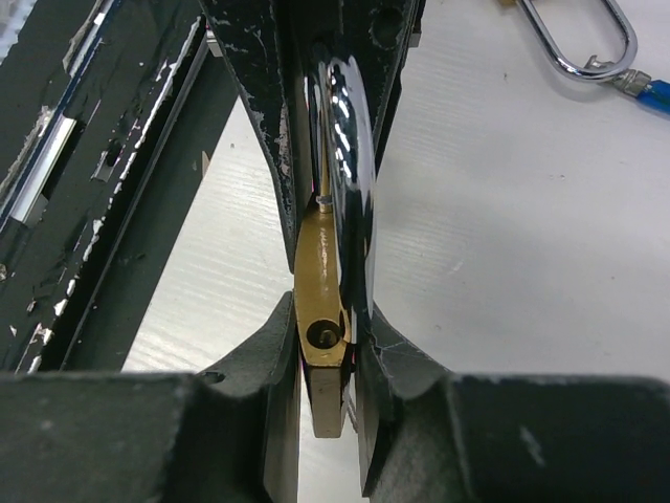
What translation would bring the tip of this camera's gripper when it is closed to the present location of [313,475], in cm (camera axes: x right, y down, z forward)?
(-0.9, 9.1, 4.8)

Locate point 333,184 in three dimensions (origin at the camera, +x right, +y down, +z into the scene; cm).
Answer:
(0.0, -1.4, 8.3)

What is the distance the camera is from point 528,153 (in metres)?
0.223

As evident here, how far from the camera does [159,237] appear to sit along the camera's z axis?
25.1cm

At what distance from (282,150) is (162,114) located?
6.88 inches

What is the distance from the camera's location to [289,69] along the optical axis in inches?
4.14

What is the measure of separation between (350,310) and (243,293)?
0.134m

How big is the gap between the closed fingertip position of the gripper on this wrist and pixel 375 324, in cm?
4.4

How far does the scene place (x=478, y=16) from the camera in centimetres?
24.5

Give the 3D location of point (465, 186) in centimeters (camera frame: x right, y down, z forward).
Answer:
(7.1, -3.6, 22.2)

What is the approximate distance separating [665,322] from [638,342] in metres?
0.017

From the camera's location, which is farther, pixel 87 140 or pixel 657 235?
pixel 87 140

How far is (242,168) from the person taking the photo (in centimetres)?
23.8

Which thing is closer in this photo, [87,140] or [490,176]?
[490,176]

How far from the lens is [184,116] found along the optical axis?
0.264 m

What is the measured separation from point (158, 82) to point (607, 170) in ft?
0.875

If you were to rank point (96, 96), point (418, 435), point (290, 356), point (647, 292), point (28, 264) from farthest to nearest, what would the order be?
point (96, 96) > point (28, 264) > point (647, 292) > point (290, 356) > point (418, 435)

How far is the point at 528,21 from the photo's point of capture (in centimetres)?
24.0

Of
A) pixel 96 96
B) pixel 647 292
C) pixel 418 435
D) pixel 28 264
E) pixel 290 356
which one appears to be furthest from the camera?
pixel 96 96

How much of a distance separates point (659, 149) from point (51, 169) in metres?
0.347

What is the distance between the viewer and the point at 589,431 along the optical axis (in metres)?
0.032

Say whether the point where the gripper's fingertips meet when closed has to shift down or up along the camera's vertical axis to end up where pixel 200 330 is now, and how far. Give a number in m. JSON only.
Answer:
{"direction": "down", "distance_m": 0.025}

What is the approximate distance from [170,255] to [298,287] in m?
0.147

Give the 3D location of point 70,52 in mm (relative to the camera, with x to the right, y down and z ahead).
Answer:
(-169, -128, 259)

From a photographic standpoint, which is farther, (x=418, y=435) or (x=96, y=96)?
(x=96, y=96)

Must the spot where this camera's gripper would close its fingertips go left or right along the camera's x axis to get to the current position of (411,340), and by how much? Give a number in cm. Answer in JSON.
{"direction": "right", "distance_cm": 4.1}

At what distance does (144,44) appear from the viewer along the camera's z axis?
0.851ft
